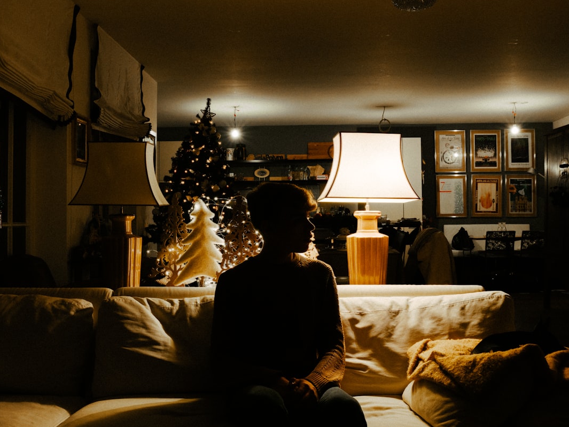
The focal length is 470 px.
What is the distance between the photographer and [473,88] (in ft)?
19.3

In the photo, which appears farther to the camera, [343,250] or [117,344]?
[343,250]

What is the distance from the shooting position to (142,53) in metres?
4.54

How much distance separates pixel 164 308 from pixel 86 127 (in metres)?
2.49

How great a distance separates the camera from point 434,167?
27.1 feet

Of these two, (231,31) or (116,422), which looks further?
(231,31)

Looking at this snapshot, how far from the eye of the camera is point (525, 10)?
3.63m

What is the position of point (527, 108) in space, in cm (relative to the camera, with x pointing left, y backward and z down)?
(-367, -716, -159)

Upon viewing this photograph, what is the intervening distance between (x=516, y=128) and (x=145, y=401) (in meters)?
7.85

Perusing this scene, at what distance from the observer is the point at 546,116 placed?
786cm

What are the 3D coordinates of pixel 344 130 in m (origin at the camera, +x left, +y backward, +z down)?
(-1.02, -8.07, -1.41)

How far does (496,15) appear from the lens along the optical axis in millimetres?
3710

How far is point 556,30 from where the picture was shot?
159 inches

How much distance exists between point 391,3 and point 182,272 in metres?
2.60

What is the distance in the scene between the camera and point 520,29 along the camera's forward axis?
3.98 metres

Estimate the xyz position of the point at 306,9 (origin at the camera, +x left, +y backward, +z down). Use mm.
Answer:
(-168, -3622, -1563)

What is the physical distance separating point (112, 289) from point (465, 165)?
292 inches

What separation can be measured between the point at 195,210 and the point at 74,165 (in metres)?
1.89

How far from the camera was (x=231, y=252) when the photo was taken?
2105 millimetres

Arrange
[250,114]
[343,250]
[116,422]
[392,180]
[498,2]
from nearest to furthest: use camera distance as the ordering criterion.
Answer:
[116,422] → [392,180] → [498,2] → [343,250] → [250,114]

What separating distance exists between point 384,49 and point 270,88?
1.76 m

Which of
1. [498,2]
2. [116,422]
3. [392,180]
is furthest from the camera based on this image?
[498,2]

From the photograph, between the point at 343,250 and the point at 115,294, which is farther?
the point at 343,250
